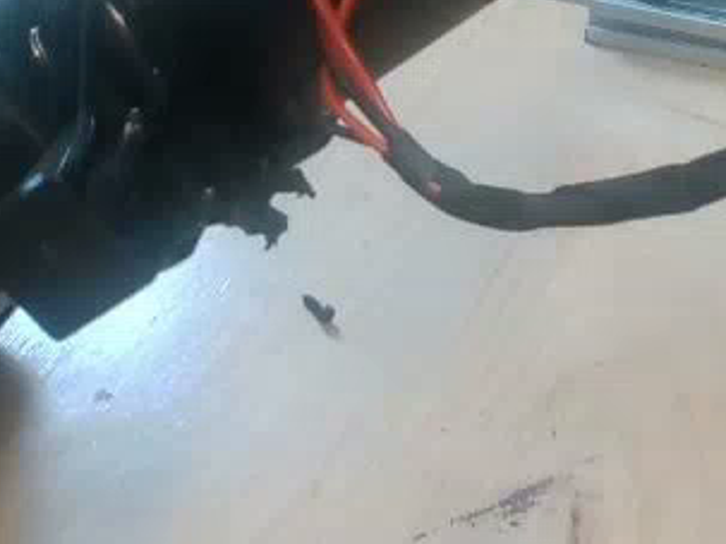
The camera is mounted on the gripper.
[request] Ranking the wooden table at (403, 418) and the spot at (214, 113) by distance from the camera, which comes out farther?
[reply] The wooden table at (403, 418).
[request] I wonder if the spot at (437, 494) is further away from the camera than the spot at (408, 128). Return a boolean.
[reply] False
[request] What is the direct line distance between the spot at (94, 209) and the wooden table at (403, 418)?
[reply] 0.18 meters.
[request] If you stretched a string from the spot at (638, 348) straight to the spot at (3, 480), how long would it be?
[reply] 0.20 meters.
